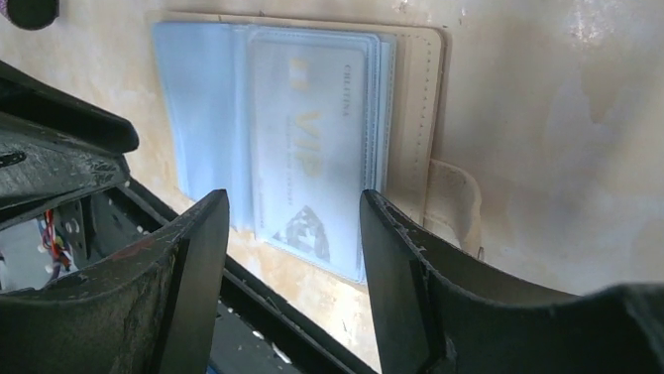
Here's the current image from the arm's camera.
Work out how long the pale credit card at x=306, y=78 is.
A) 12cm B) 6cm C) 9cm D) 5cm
C)
